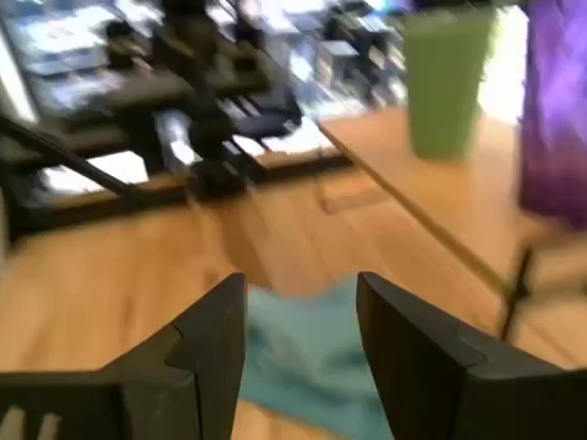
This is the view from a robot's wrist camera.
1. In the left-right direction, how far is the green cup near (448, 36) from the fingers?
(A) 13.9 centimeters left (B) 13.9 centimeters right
B
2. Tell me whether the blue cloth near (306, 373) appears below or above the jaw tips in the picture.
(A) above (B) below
B
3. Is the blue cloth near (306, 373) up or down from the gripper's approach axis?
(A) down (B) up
A
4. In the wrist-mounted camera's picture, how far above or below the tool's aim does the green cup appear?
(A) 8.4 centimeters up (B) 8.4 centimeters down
A
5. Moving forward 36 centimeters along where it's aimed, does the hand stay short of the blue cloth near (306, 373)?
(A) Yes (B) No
B
